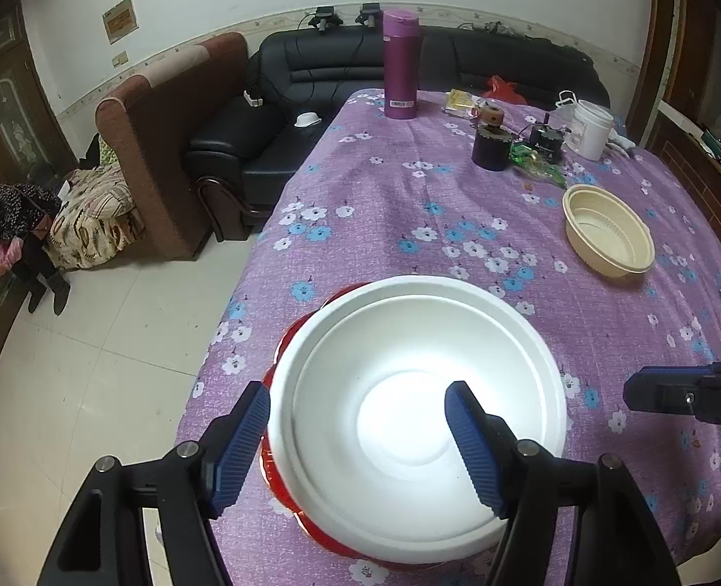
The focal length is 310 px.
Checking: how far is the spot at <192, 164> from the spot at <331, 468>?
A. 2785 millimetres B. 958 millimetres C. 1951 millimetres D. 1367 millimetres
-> D. 1367 millimetres
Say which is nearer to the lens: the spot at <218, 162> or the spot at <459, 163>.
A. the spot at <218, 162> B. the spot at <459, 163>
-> B. the spot at <459, 163>
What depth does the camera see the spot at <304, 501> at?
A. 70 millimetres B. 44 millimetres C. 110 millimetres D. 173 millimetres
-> C. 110 millimetres
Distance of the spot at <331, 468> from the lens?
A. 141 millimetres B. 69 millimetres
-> A. 141 millimetres
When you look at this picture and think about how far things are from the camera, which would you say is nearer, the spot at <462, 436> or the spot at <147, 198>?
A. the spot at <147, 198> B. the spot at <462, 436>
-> B. the spot at <462, 436>
